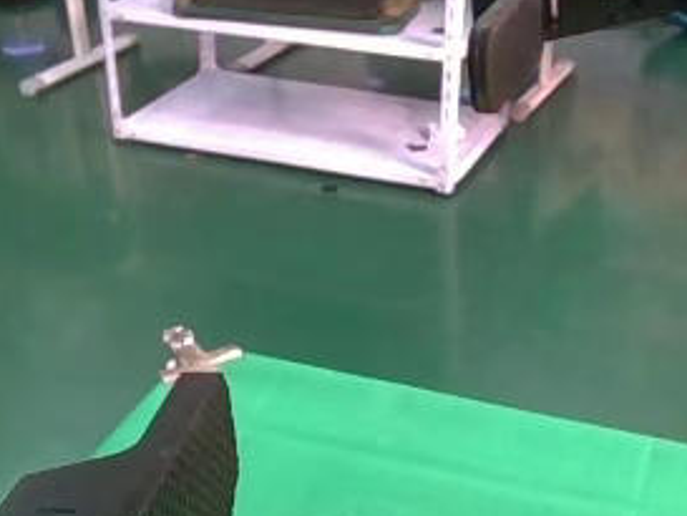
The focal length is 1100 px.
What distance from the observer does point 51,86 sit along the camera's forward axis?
3.478m

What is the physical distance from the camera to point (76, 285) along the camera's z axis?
8.301 ft

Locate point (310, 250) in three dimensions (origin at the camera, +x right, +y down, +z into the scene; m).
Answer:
(-0.067, -0.014, 2.634)

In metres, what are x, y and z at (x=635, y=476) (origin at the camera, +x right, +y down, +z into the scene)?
(0.226, 0.170, 0.819)

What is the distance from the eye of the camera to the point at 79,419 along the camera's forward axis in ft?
7.004

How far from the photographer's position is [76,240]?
2.703 m

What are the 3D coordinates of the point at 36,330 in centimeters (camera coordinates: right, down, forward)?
(-62.3, 15.7, 239.4)

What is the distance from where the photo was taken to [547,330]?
229.9 centimetres

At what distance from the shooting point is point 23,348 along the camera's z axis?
2.337 meters

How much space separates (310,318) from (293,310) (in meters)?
0.050

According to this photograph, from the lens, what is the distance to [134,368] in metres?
2.262

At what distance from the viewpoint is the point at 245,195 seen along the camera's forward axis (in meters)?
2.876

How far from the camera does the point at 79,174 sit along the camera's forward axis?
2990 mm
